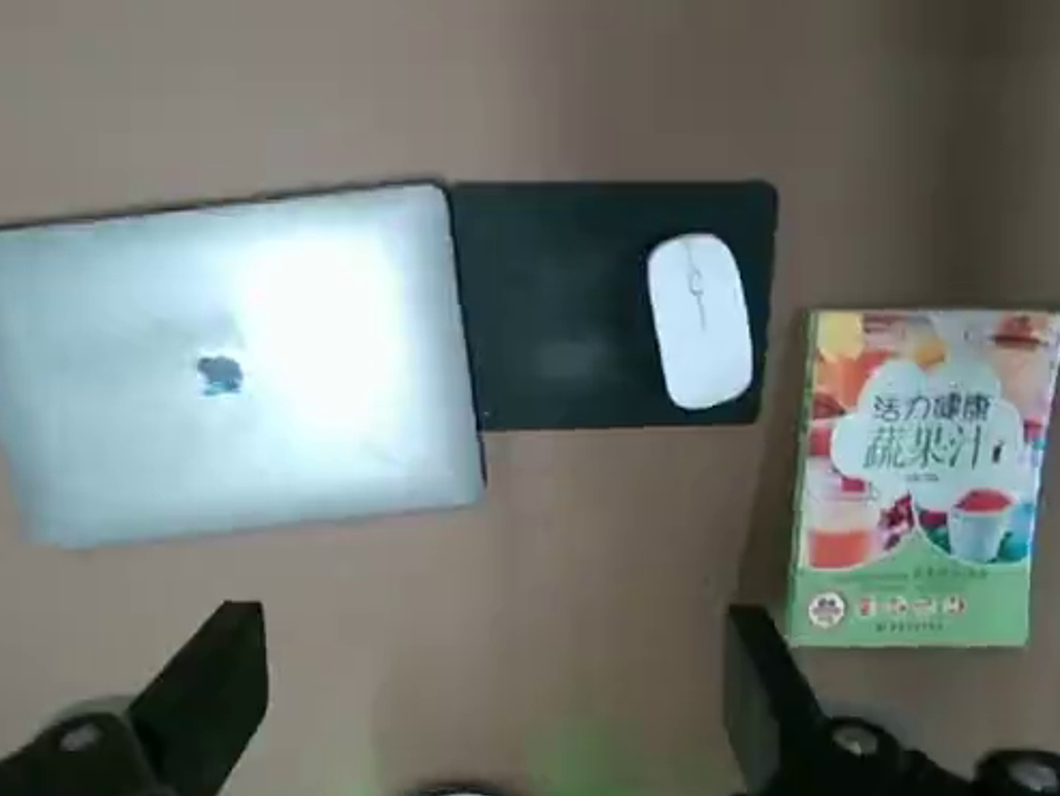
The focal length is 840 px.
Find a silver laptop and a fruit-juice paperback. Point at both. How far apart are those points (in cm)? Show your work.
Silver laptop: at (243, 365), depth: about 51.6 cm
Fruit-juice paperback: at (923, 402), depth: about 56.0 cm
Gap in the image plane: about 44.3 cm
Depth gap = 56.0 - 51.6 = 4.4 cm
Total distance = sqrt(gap in the image plane^2 + depth gap^2) = sqrt(44.3^2 + 4.4^2) = 44.5 cm
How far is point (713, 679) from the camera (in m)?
0.627
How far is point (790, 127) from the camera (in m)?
0.509
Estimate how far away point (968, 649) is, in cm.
63.9
